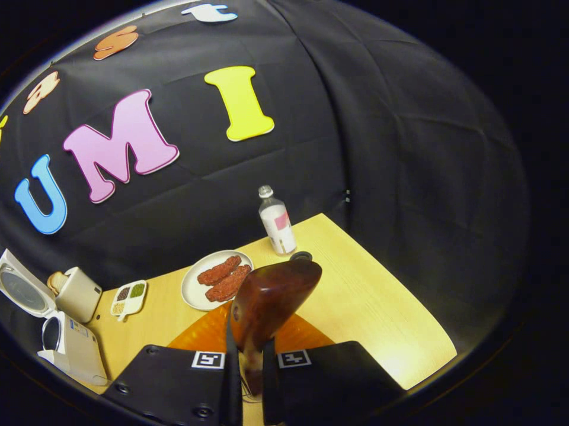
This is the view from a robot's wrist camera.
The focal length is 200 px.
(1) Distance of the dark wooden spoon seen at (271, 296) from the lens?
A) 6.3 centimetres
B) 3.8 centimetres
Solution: A) 6.3 centimetres
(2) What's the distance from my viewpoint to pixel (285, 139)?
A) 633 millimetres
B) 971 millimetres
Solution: A) 633 millimetres
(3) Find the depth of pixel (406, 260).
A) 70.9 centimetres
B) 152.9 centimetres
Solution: A) 70.9 centimetres
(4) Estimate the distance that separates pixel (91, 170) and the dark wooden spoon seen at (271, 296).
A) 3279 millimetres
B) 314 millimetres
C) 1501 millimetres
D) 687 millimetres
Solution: D) 687 millimetres
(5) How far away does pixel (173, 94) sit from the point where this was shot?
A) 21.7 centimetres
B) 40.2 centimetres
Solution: B) 40.2 centimetres
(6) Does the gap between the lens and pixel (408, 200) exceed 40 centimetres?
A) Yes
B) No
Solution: A) Yes
